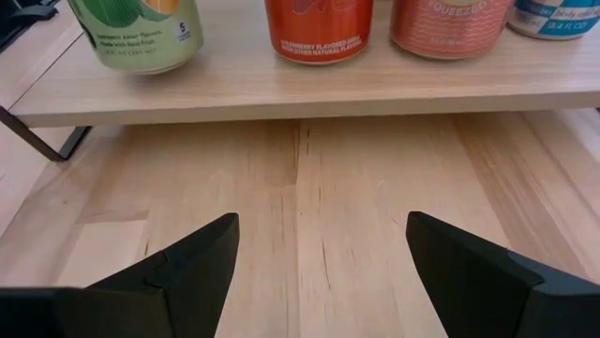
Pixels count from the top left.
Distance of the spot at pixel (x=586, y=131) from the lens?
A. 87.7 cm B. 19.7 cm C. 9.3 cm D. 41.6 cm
B.
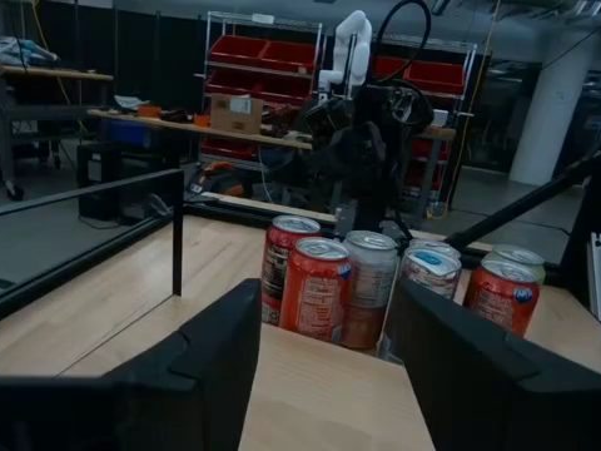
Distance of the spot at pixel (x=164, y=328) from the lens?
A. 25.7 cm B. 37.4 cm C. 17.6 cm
B.
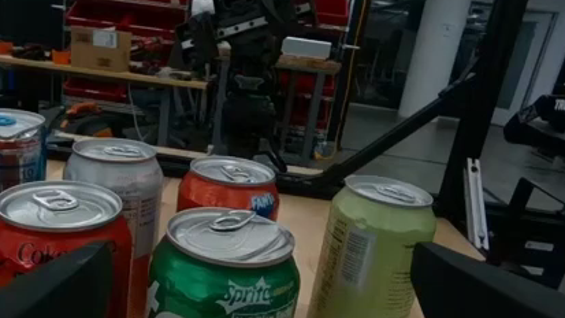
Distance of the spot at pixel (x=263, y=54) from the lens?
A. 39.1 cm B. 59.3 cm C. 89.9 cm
B.
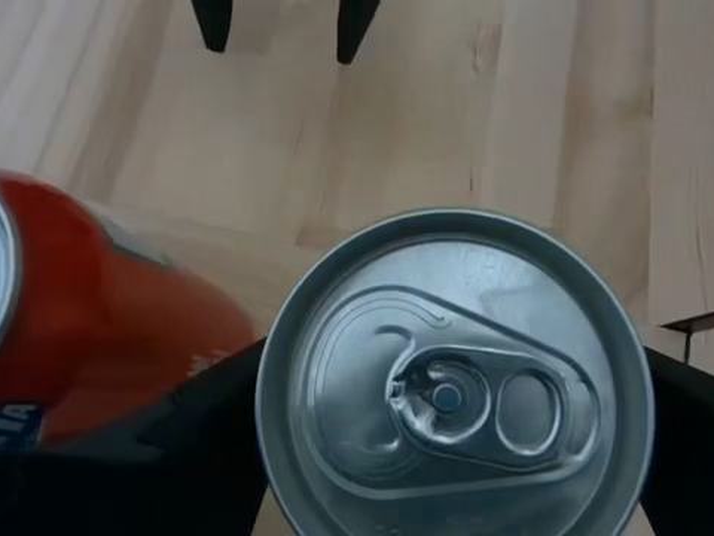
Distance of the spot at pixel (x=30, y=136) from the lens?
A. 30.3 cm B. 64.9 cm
A.
